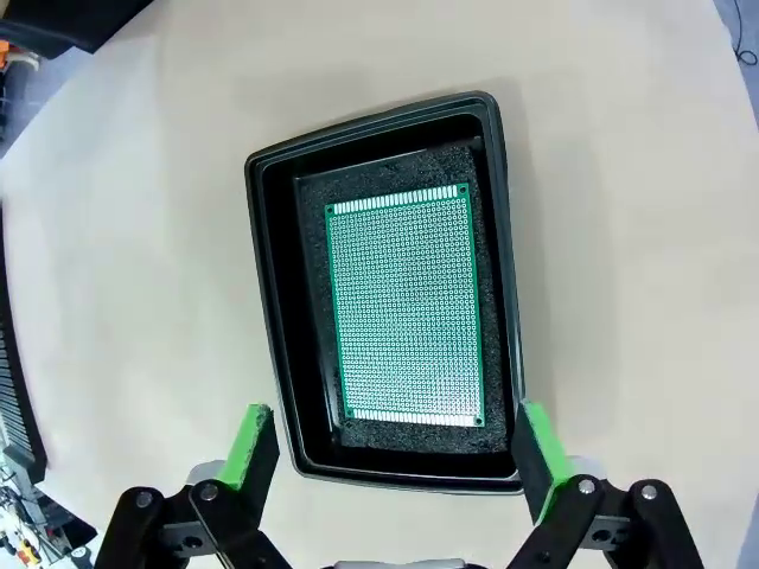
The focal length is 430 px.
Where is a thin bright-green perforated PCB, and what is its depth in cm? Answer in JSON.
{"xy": [401, 248], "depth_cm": 22.3}
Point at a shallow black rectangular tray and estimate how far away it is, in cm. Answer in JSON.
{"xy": [457, 121], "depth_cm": 18.7}
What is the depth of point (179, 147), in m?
0.29
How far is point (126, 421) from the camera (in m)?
0.37
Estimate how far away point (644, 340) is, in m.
0.18
